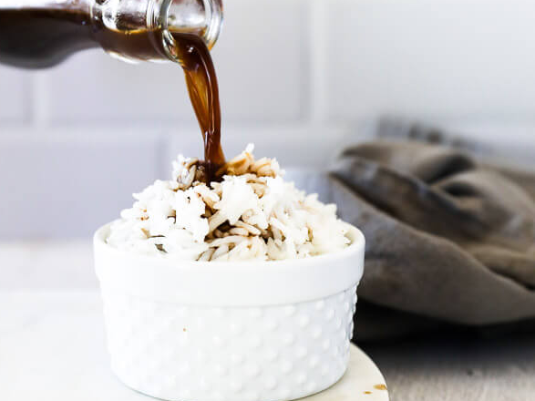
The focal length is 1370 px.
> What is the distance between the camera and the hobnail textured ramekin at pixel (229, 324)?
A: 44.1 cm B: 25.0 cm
A
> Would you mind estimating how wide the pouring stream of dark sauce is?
1.0 cm
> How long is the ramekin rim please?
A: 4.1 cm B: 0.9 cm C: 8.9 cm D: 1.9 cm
C
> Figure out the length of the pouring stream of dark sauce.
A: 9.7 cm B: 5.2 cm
B
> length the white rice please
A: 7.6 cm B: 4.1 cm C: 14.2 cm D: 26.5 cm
A
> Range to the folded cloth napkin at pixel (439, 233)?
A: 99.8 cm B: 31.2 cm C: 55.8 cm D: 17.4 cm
C
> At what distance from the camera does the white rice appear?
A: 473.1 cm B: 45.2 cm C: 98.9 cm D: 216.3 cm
B
